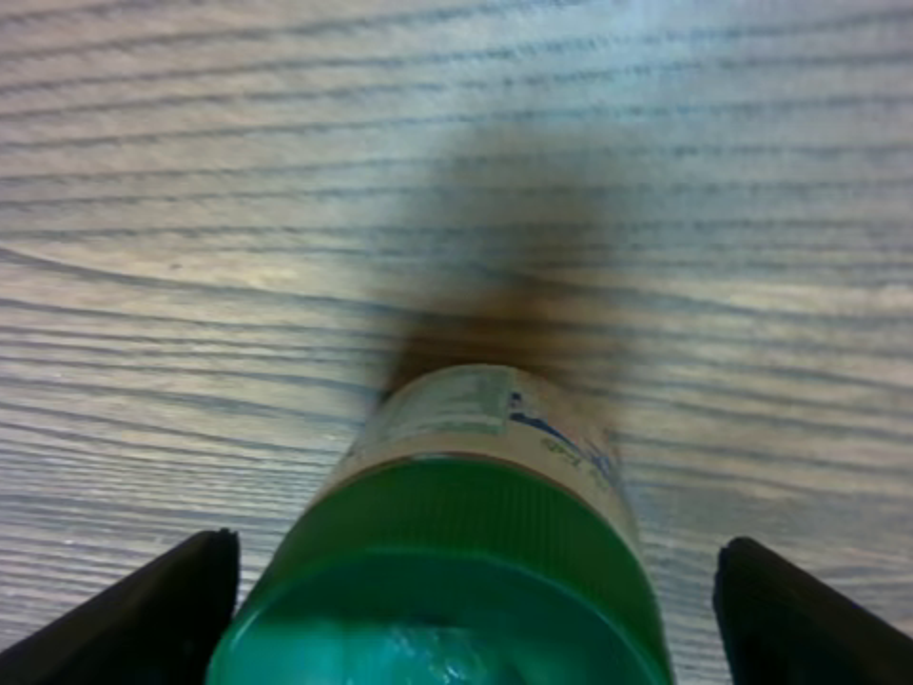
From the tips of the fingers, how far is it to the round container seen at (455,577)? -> 0.019 m
